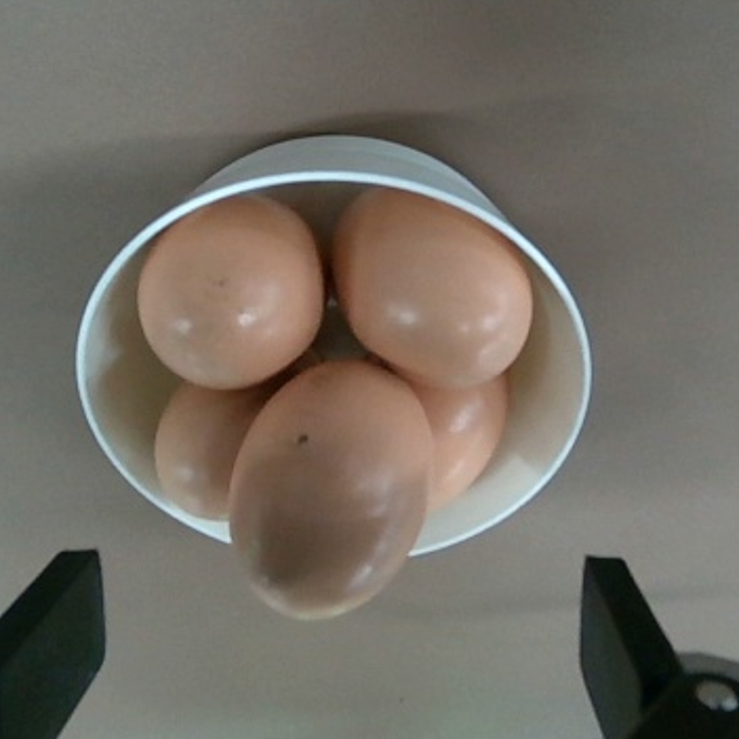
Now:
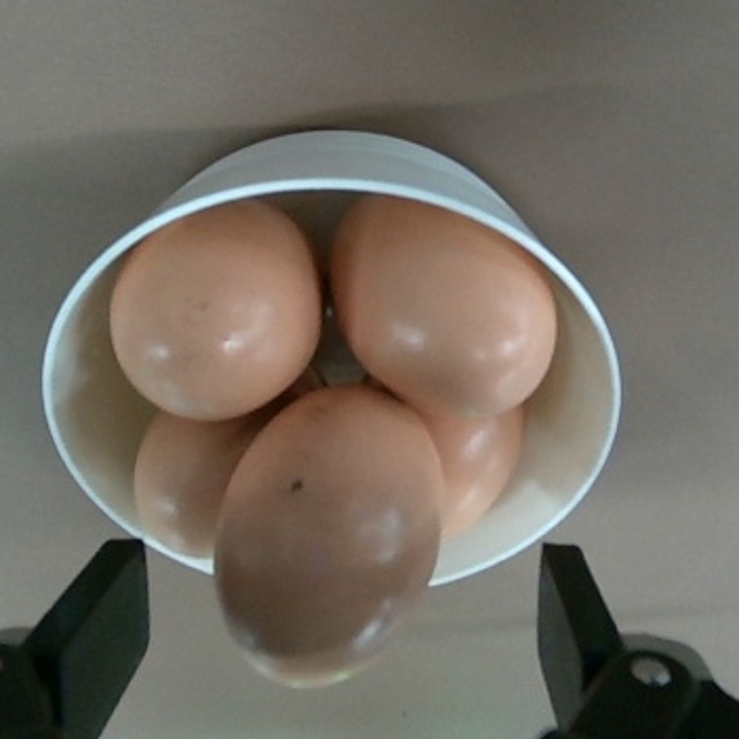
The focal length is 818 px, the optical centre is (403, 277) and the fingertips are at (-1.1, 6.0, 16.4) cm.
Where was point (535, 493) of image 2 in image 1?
[518, 466]
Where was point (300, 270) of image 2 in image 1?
[305, 257]
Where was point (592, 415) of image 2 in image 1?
[568, 390]
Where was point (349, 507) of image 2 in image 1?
[348, 456]
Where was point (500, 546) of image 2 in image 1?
[485, 515]
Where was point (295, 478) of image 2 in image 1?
[302, 433]
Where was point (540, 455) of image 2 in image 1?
[522, 431]
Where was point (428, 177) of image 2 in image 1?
[419, 173]
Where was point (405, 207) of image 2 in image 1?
[398, 198]
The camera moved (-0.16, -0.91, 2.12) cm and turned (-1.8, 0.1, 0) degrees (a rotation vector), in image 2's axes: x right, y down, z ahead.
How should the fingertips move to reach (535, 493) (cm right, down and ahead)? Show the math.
Same point in image 1: (518, 466)
Lens distortion: small
Without the rotation = (518, 466) rotated by (1.8, -0.1, 0) degrees = (516, 439)
Parallax in y = 439 - 493 = -54 px
Pixels from centre = 439 - 277 = 162 px
Depth = (focal length × move down - pixels from centre × move ahead) / parallax = (818 × (-0.91) - 162 × 2.12) / (-54) = (-744.38 - 343.44) / (-54) = -1087.82 / (-54) = 20.1 cm
Right of the camera = (x - centre x) × depth / focal length = (535 - 403) × 20.1 / 818 = 3.2 cm
Down from the camera = (y - centre y) × depth / focal length = (493 - 277) × 20.1 / 818 = 5.3 cm
Offset = (right, down, depth) - fingertips = (3.2, 5.3, 20.1) - (-1.1, 6.0, 16.4) = (4.3, -0.7, 3.7) cm
Between the fingers? no
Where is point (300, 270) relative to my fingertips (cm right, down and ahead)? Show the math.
Same point in image 1: (305, 257)
Lens distortion: small
Without the rotation = (305, 257) rotated by (1.8, -0.1, 0) degrees = (303, 231)
Parallax in y = 231 - 270 = -39 px
Pixels from centre = 231 - 277 = -46 px
Depth = (focal length × move down - pixels from centre × move ahead) / parallax = (818 × (-0.91) - (-46) × 2.12) / (-39) = (-744.38 - (-97.52)) / (-39) = -646.86 / (-39) = 16.6 cm
Right of the camera = (x - centre x) × depth / focal length = (300 - 403) × 16.6 / 818 = -2.1 cm
Down from the camera = (y - centre y) × depth / focal length = (270 - 277) × 16.6 / 818 = -0.1 cm
Offset = (right, down, depth) - fingertips = (-2.1, -0.1, 16.6) - (-1.1, 6.0, 16.4) = (-1.0, -6.1, 0.2) cm
Between the fingers? no
